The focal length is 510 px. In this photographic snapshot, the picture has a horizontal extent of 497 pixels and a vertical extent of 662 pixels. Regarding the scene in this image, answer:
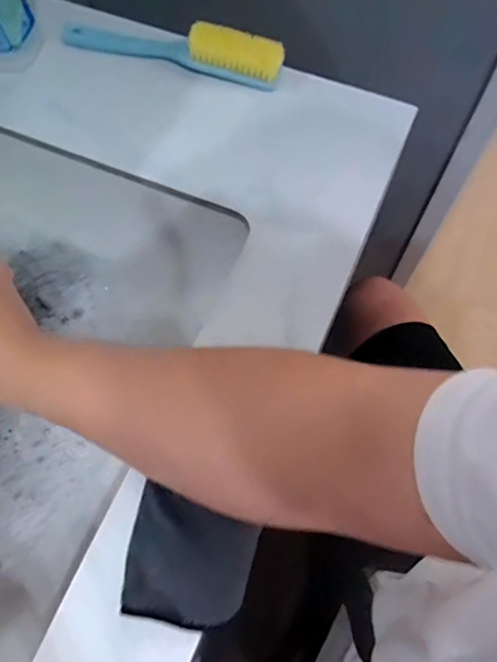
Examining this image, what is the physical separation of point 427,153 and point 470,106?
0.09 m

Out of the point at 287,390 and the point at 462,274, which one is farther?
the point at 462,274

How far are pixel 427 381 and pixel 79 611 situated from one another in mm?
262

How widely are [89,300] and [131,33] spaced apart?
0.28 meters

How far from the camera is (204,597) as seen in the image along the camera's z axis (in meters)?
0.33

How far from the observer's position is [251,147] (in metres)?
0.47

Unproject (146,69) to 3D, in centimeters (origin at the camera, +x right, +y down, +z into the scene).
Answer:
(-9.9, -25.4, 49.3)

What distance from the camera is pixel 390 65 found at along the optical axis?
64.9cm

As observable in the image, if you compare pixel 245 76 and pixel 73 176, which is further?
pixel 73 176

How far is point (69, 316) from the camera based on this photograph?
0.51 meters

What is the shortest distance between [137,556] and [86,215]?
1.223 feet

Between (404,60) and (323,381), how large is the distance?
1.701 feet

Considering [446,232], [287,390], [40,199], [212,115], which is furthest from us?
[446,232]

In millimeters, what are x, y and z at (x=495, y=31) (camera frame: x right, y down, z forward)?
(268, -325, 549)

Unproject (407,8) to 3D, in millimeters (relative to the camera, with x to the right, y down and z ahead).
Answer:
(186, -376, 590)

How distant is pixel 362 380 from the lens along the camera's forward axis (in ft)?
1.00

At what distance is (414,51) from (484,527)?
0.59 meters

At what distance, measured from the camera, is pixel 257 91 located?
1.587ft

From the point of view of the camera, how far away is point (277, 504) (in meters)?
0.30

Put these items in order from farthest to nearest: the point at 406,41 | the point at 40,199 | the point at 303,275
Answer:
the point at 406,41 → the point at 40,199 → the point at 303,275

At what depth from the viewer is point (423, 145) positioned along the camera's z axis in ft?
2.32

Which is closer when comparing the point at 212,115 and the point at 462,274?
the point at 212,115

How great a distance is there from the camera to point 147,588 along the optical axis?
324 millimetres
